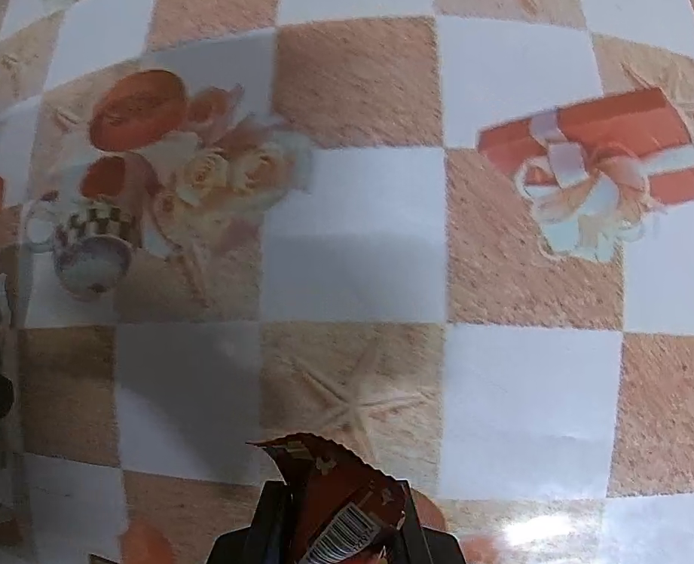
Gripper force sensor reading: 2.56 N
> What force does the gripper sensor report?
2.56 N
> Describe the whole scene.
A dark gripper at the bottom of the view holds a small wrapper with a barcode on it. Below it is a surface with a checkered covering of pale and tan squares. The covering is printed with pictures such as flowers, a starfish and a ribboned gift box.
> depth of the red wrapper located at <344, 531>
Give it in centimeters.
8.7
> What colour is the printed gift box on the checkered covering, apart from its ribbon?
The printed gift box is orange-red.
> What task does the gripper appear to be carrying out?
Holding or moving a small package
